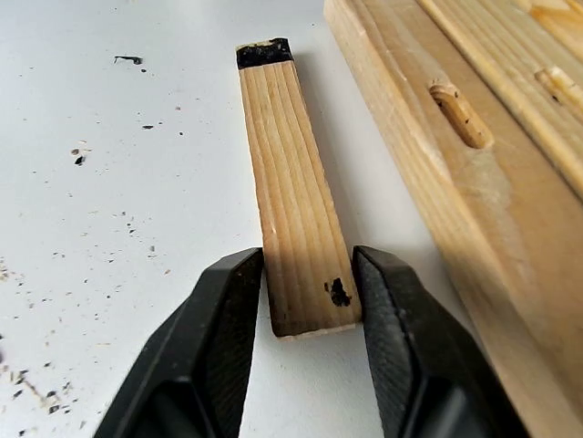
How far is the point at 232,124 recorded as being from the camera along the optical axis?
0.433 feet

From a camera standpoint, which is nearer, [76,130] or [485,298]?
[485,298]

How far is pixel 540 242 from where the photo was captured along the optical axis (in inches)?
3.19

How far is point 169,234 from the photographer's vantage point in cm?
11.1

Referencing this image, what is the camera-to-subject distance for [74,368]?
9.3 cm

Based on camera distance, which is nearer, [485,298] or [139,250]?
[485,298]

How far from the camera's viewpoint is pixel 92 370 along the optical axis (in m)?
0.093

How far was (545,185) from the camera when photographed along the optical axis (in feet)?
0.296

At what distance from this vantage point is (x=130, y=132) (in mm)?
129

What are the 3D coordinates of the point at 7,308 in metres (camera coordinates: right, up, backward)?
(-0.107, -0.026, -0.099)

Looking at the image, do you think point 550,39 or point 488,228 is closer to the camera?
point 488,228

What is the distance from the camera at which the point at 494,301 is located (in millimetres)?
81

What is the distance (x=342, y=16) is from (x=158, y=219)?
0.137 metres

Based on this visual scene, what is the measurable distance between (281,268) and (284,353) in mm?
29

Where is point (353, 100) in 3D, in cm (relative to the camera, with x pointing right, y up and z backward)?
(2.6, 6.9, -14.0)

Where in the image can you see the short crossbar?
(296, 229)

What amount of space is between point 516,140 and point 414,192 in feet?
0.124

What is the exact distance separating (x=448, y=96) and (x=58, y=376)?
0.176 meters
